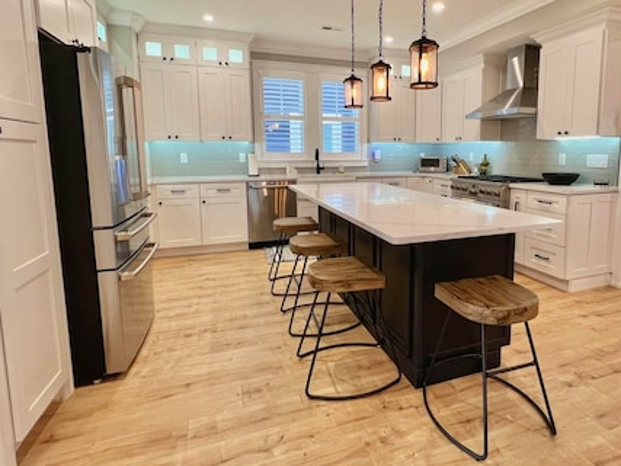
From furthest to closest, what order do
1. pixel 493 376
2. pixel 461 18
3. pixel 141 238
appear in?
pixel 461 18 → pixel 141 238 → pixel 493 376

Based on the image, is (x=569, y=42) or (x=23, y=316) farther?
(x=569, y=42)

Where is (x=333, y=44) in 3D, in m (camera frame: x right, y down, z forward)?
(0.37, -2.75, 5.24)

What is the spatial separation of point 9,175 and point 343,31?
410cm

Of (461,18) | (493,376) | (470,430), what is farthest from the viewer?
(461,18)

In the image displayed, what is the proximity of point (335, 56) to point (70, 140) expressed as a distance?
4.28 m

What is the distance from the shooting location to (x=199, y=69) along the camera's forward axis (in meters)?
4.96

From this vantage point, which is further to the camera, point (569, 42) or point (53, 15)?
point (569, 42)

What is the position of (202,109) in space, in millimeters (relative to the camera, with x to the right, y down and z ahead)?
(-1335, -1625, 5056)

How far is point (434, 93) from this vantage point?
18.3 feet

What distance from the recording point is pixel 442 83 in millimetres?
5401

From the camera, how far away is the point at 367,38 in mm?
4960

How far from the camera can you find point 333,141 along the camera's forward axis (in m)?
5.76

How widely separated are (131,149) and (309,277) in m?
1.42

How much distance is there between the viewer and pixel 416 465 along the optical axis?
1.63 meters

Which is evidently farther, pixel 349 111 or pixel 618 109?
pixel 349 111

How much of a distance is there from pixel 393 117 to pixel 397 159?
2.46 feet

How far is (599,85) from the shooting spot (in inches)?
114

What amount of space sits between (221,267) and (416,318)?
2.92 meters

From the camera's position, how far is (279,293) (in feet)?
11.9

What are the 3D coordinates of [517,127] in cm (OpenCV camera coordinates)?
(268, -136, 440)

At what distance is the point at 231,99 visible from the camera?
508 cm

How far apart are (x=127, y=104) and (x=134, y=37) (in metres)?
2.77
